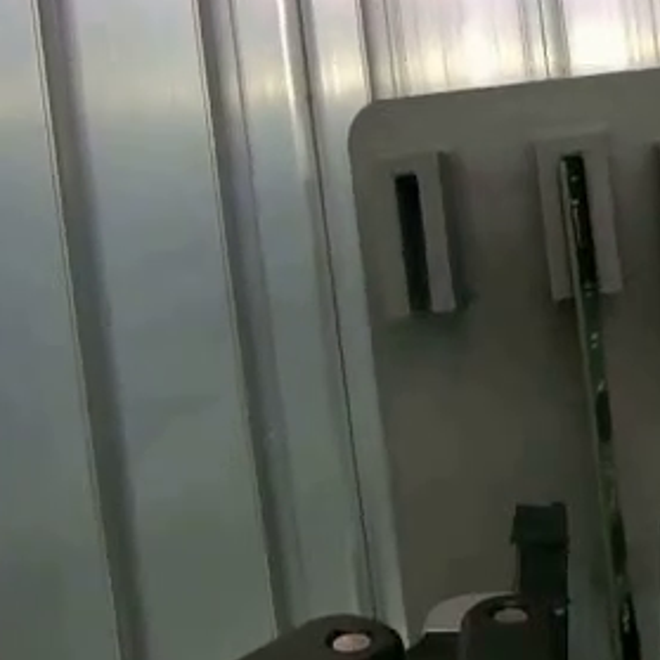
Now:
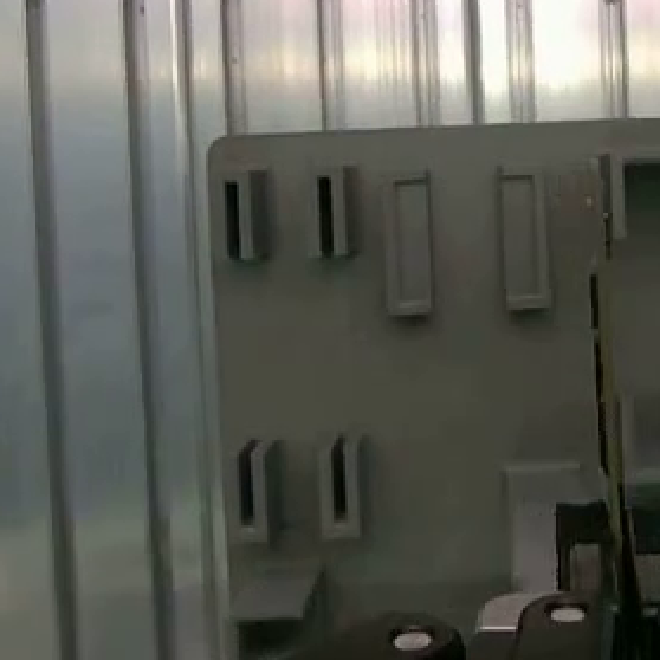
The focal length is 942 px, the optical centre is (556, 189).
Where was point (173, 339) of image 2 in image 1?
[311, 453]
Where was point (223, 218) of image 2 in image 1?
[396, 240]
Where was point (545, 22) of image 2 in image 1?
out of view
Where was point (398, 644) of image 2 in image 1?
on the gripper
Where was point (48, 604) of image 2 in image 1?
out of view
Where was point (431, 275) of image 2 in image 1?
out of view
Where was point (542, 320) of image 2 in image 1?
out of view
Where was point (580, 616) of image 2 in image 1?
on the gripper
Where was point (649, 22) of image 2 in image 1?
out of view
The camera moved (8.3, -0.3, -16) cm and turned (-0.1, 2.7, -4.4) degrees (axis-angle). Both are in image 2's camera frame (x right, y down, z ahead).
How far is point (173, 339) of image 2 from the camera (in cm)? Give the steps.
Match in image 1: (311, 453)
Lens distortion: small
Corrected for the turn = (311, 453) rotated by (0.1, -2.7, 4.4) degrees = (243, 433)
Shift in y = 433 − 339 = 94 px
Pixels from centre = 433 − 189 = 244 px
Depth = (focal length × move down − pixels from centre × move ahead) / shift = (942 × (-0.3) − 244 × (-16)) / 94 = (-282.6 − (-3904)) / 94 = 3621.4 / 94 = 38.5 cm
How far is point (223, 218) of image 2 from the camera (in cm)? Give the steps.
Match in image 1: (396, 240)
Lens distortion: small
Corrected for the turn = (396, 240) rotated by (0.1, -2.7, 4.4) degrees = (347, 225)
Shift in x = 347 − 223 = 124 px
Pixels from centre = 347 − 556 = -209 px
Depth = (focal length × move right − pixels from centre × move ahead) / shift = (942 × 8.3 − (-209) × (-16)) / 124 = (7818.6 − 3344) / 124 = 4474.6 / 124 = 36.1 cm
